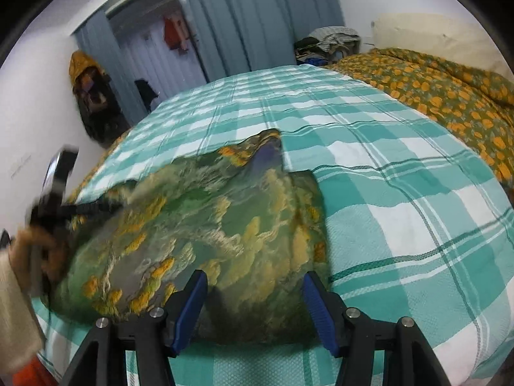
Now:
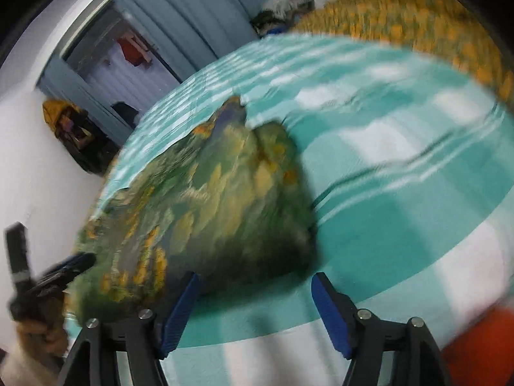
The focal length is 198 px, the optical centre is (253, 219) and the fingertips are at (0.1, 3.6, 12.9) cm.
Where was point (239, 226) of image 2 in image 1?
[269, 295]
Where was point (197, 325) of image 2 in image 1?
[186, 364]
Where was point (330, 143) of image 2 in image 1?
[358, 214]
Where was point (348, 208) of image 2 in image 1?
[363, 294]
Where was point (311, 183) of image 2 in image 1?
[333, 256]
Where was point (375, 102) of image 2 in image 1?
[405, 177]
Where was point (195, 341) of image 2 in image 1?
[182, 380]
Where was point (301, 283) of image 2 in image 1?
[305, 352]
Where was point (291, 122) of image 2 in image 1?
[323, 175]
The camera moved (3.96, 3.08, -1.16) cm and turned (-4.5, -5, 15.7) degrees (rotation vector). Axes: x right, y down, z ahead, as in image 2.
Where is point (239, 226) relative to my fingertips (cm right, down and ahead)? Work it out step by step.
Same point in image 1: (269, 295)
Lens distortion: small
Corrected for the turn = (269, 295) rotated by (4.5, 5, -15.7) degrees = (303, 269)
Parallax in x = 303 - 239 = 64 px
Pixels from centre = 303 - 253 = 50 px
Depth = (focal length * move right - pixels from centre * move ahead) / parallax = (198 * 3.96 - 50 * (-1.16)) / 64 = (784.08 - (-58)) / 64 = 842.08 / 64 = 13.2 cm
Right of the camera = (x - centre x) * depth / focal length = (239 - 253) * 13.2 / 198 = -0.9 cm
Down from the camera = (y - centre y) * depth / focal length = (226 - 219) * 13.2 / 198 = 0.5 cm
Offset = (right, down, depth) - fingertips = (-0.9, 0.5, 13.2) - (0.1, 3.6, 12.9) = (-1.0, -3.1, 0.3) cm
Between the fingers? no
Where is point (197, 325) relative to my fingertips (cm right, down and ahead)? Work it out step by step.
Same point in image 1: (186, 364)
Lens distortion: noticeable, but triangulation still works here
Corrected for the turn = (186, 364) rotated by (4.5, 5, -15.7) degrees = (244, 349)
Parallax in x = 244 - 197 = 47 px
Pixels from centre = 244 - 253 = -9 px
Depth = (focal length * move right - pixels from centre * move ahead) / parallax = (198 * 3.96 - (-9) * (-1.16)) / 47 = (784.08 - 10.44) / 47 = 773.64 / 47 = 16.5 cm
Right of the camera: about -5.3 cm
Down from the camera: about 10.2 cm
Offset = (right, down, depth) - fingertips = (-5.3, 10.2, 16.5) - (0.1, 3.6, 12.9) = (-5.4, 6.6, 3.6) cm
Between the fingers? no
